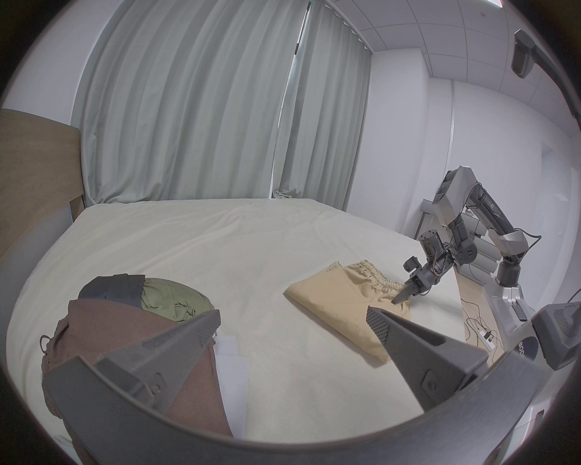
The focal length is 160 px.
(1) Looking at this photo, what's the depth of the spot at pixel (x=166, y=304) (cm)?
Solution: 20.3 centimeters
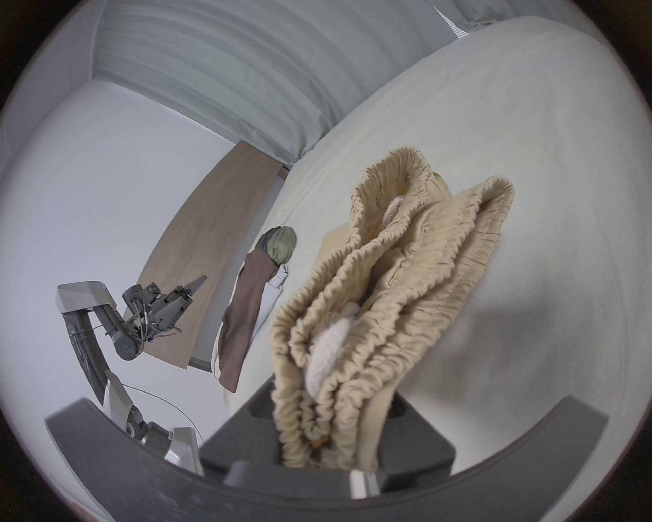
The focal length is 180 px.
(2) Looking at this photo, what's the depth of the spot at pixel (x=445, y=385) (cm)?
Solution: 9.9 centimeters
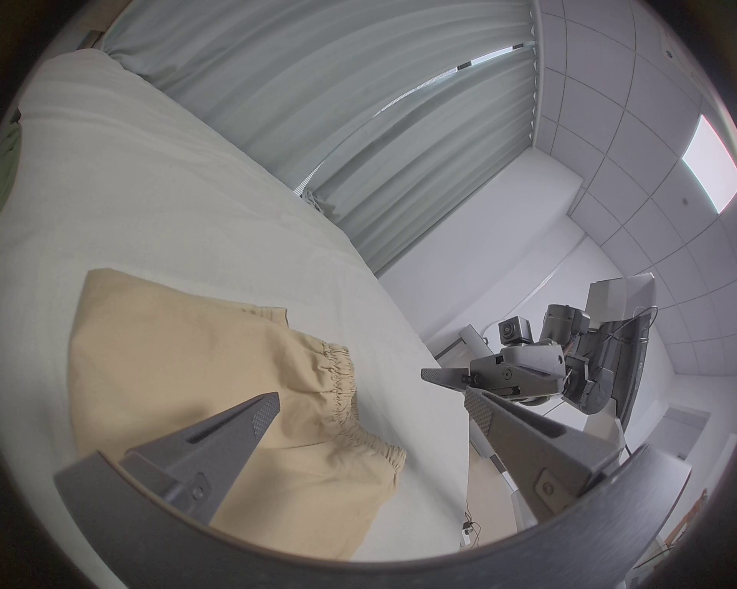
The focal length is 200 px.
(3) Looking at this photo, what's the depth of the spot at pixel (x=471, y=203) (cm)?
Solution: 192.3 centimeters
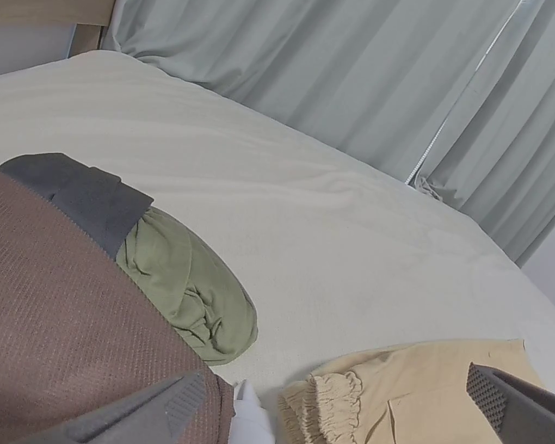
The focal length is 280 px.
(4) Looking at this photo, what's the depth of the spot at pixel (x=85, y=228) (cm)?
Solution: 18.9 centimeters
